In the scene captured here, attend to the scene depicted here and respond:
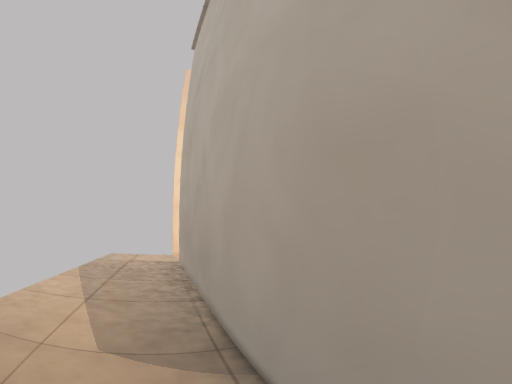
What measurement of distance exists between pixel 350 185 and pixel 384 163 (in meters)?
0.044

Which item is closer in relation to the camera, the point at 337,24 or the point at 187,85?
the point at 337,24

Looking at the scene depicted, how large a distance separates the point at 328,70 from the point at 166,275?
1521 mm

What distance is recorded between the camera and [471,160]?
0.332ft

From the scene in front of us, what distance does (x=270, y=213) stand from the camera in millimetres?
367

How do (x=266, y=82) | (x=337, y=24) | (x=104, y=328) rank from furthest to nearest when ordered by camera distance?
(x=104, y=328), (x=266, y=82), (x=337, y=24)

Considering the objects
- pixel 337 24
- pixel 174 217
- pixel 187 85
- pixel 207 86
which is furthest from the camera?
pixel 187 85

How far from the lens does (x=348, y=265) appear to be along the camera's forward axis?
0.203 m

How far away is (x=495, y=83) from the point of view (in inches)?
3.04

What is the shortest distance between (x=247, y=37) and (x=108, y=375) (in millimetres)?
851

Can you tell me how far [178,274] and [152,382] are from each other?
123.8cm

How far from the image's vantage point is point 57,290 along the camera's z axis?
0.705 metres

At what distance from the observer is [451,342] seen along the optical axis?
94 mm

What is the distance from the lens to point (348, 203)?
211 millimetres

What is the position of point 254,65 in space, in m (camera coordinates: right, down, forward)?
(-0.003, -0.284, 0.472)

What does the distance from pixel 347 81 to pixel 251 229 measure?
0.311m

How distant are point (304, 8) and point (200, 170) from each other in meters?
0.879

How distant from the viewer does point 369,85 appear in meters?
0.184

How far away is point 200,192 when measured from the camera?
103.4 cm

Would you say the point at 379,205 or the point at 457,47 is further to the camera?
the point at 379,205

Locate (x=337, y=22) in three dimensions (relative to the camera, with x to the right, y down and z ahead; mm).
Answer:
(98, -203, 216)

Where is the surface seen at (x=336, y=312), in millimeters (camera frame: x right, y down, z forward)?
(83, 124, 209)

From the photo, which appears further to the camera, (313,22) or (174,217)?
(174,217)
